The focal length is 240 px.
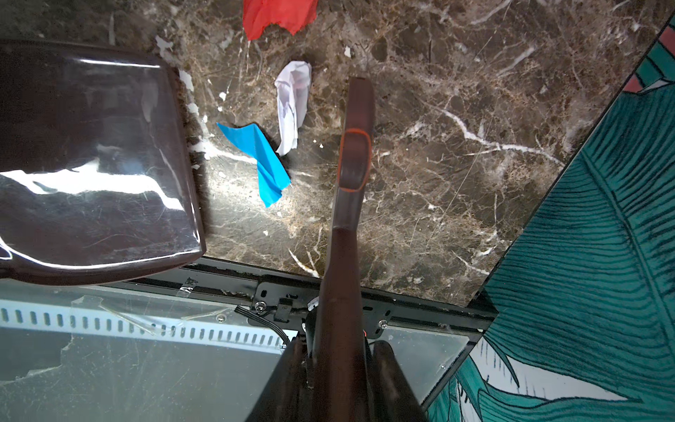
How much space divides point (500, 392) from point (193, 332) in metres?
0.478

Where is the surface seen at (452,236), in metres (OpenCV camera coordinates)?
(0.160, 0.021, 0.322)

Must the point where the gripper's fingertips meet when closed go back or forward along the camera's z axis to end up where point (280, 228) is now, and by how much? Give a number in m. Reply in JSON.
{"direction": "forward", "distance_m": 0.174}

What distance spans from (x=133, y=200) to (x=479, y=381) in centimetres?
56.8

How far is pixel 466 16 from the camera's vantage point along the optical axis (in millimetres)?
215

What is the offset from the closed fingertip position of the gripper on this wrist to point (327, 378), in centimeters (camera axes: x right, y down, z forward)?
(-0.1, -0.3, -1.8)

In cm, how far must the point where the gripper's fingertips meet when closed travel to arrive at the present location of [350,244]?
5.4

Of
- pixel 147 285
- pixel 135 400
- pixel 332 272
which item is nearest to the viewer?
pixel 332 272

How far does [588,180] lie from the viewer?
343 millimetres

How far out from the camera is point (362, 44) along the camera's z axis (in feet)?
0.686

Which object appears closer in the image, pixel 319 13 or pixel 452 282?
pixel 319 13

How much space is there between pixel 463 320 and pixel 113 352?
50.9cm

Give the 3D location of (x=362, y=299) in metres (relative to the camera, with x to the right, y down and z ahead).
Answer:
(0.032, 0.087, 0.275)

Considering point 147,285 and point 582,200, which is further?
point 582,200

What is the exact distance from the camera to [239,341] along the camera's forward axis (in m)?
0.323

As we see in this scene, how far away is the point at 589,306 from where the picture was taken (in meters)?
0.311

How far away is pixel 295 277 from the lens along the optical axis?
31.4 cm

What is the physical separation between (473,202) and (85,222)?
41.8cm

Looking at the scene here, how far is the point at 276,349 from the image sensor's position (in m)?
0.343

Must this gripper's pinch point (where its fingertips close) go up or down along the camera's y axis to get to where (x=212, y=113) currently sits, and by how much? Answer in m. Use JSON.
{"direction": "up", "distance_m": 0.138}

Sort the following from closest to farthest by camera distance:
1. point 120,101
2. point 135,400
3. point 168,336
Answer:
point 120,101 < point 168,336 < point 135,400

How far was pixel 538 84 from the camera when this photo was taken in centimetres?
25.5

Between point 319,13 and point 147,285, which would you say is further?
point 147,285

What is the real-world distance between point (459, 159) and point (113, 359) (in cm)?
47.9

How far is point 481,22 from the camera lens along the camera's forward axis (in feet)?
0.720

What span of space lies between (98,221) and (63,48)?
0.430 feet

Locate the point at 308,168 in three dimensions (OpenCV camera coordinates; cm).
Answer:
(-2.8, -4.9, 24.6)
